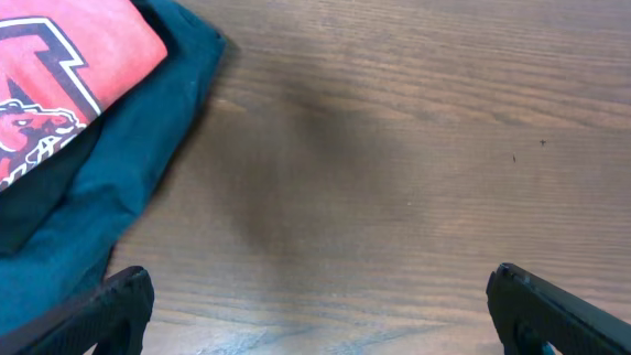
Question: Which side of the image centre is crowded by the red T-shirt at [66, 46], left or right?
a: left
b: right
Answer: a

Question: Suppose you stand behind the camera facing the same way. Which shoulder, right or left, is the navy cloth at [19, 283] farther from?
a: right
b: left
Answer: a

